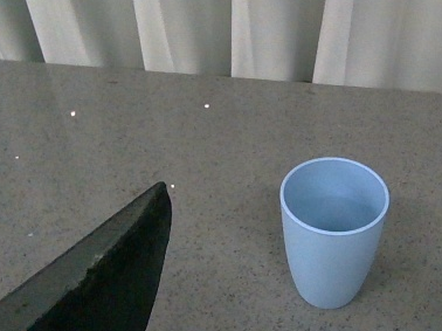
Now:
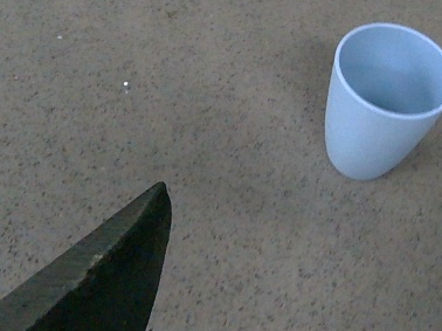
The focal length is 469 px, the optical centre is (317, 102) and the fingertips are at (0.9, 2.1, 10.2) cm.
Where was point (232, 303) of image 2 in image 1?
out of view
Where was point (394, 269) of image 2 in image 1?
out of view
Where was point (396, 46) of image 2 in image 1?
[334, 175]
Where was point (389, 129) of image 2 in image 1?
[342, 247]
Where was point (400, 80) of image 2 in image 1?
[346, 204]
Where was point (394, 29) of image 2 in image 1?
[328, 161]
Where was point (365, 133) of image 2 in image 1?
[322, 257]
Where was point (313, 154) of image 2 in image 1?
[285, 294]
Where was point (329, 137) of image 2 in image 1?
[294, 272]
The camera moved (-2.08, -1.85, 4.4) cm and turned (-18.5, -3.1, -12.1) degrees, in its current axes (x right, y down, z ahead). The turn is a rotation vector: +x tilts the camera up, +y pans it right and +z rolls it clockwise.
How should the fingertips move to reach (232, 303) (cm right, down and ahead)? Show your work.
Match in image 1: out of view, so can't triangulate
Estimated depth ≈ 28.9 cm
Right of the camera = (x - centre x) * depth / focal length = (232 - 317) * 28.9 / 469 = -5.2 cm
Down from the camera = (y - centre y) * depth / focal length = (303 - 102) * 28.9 / 469 = 12.4 cm
Offset = (right, down, depth) - fingertips = (-5.2, 12.4, 28.9) - (0.9, 2.1, 10.2) = (-6.1, 10.3, 18.7) cm
Would the fingertips close on that exact spot? no
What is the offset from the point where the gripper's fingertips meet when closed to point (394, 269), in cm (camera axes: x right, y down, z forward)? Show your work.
Match in image 1: out of view, so can't triangulate
Estimated depth ≈ 31.8 cm
Right of the camera = (x - centre x) * depth / focal length = (394 - 317) * 31.8 / 469 = 5.2 cm
Down from the camera = (y - centre y) * depth / focal length = (269 - 102) * 31.8 / 469 = 11.3 cm
Offset = (right, down, depth) - fingertips = (5.2, 11.3, 31.8) - (0.9, 2.1, 10.2) = (4.3, 9.2, 21.6) cm
Would the fingertips close on that exact spot? no
